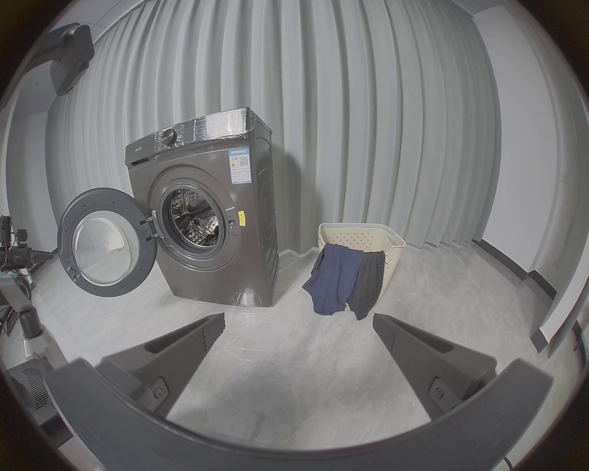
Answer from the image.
quick q: pixel (156, 170) farther from cam than pixel (403, 264)? (Y/N) N
Pixel (353, 206) is it farther from camera than pixel (259, 243)? (Y/N) Y
in the picture how much farther away pixel (338, 141) is than pixel (238, 281) Approximately 19.8 cm.
How far is pixel (403, 264) located from pixel (156, 170)? ~152.1 cm
